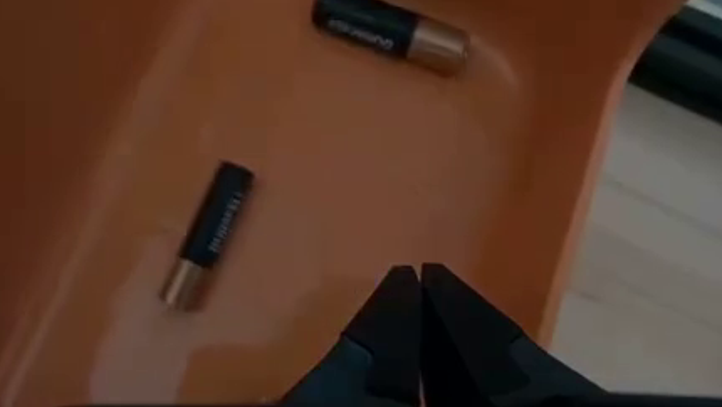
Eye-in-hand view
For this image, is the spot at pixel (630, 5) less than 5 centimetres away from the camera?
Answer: no
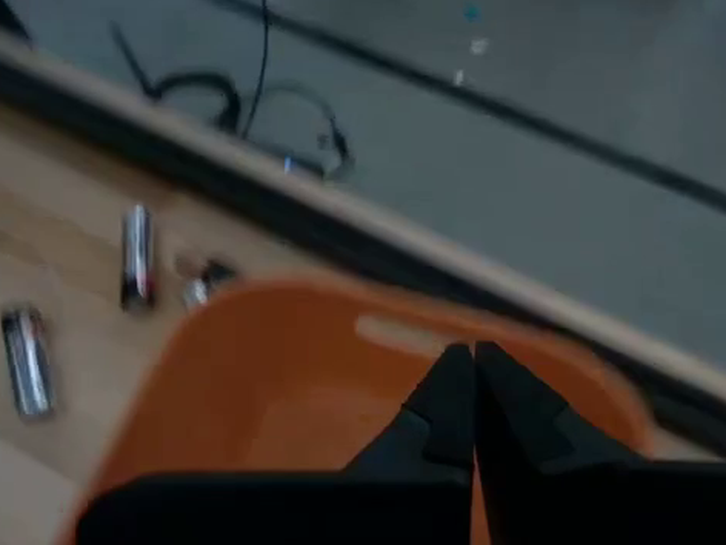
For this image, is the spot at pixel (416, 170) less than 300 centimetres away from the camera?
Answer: yes
